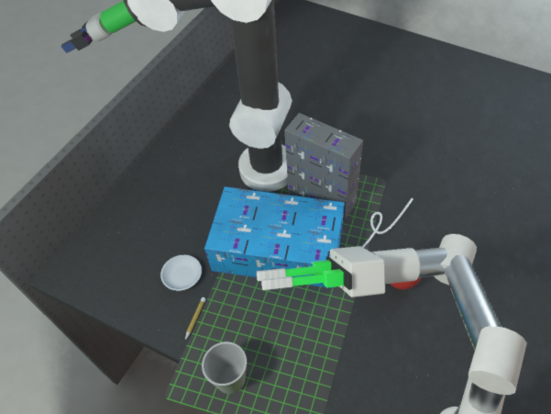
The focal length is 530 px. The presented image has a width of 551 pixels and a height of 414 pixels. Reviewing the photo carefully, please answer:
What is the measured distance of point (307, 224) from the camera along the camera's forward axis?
1.078 metres

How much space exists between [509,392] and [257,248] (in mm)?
557

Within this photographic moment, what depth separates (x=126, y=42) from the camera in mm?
2705

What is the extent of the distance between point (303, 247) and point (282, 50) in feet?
2.379

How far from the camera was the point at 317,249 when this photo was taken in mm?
1043

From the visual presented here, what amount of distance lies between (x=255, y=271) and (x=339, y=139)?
1.047ft

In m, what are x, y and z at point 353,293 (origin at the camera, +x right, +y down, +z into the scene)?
(0.112, 0.124, 0.756)

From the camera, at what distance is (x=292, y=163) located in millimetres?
1142

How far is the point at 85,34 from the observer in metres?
1.107

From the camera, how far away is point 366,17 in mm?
1614

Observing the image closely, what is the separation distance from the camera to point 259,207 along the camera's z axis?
110.9 cm

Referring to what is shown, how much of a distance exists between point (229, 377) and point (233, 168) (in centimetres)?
50.9

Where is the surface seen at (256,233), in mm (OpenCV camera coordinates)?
(-38, 54, 1073)

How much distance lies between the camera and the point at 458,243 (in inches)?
32.39

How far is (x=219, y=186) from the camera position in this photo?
126.6cm

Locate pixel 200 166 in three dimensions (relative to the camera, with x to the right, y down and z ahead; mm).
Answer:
(-180, -97, 1305)
